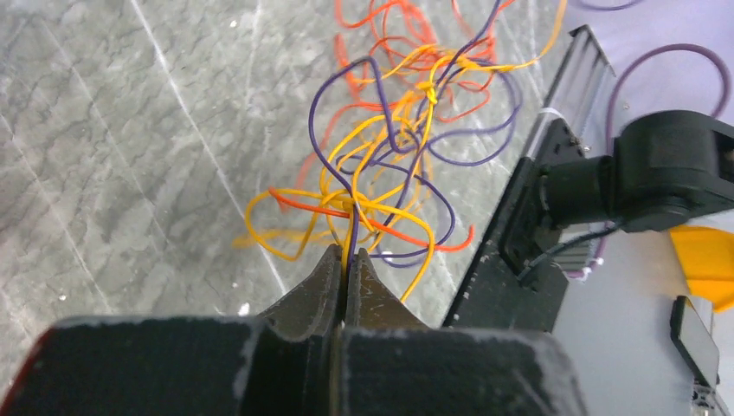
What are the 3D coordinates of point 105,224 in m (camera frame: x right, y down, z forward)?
(-0.125, 0.007, 0.177)

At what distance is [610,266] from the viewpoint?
0.461 m

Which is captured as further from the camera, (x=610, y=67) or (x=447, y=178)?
(x=610, y=67)

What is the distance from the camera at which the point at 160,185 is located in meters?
0.193

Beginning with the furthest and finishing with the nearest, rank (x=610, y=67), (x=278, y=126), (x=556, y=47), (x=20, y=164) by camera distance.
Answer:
(x=610, y=67)
(x=556, y=47)
(x=278, y=126)
(x=20, y=164)

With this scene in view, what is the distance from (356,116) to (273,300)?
0.458ft

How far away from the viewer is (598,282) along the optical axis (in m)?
0.438

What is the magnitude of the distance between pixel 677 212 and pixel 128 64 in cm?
36.9

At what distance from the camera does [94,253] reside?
0.570 feet

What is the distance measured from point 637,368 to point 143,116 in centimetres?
59.0

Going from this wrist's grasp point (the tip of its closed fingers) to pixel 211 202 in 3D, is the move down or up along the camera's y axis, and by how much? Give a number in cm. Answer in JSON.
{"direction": "up", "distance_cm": 2.2}

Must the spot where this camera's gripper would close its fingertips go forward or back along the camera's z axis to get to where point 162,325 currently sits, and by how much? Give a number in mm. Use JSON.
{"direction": "back", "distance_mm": 115}

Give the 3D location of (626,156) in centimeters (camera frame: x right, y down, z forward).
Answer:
(21.1, -4.4, 30.0)

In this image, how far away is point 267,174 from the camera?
22.8 centimetres

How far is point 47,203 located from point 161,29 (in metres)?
0.108

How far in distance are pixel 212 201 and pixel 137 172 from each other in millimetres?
39

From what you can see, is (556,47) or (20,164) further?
(556,47)

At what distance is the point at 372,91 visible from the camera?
0.929ft

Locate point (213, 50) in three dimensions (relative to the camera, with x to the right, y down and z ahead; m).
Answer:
(-0.090, -0.094, 0.218)

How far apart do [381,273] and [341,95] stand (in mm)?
129

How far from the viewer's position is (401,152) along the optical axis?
287 mm

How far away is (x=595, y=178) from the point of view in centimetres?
33.1

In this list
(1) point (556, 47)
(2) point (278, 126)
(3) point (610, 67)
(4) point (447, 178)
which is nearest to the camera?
(2) point (278, 126)

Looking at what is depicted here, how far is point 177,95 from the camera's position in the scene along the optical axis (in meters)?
0.204

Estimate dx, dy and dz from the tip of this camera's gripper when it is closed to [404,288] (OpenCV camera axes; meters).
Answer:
(0.035, 0.040, 0.127)

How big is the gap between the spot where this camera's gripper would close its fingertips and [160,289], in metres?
0.107

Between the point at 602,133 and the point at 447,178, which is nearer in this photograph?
the point at 447,178
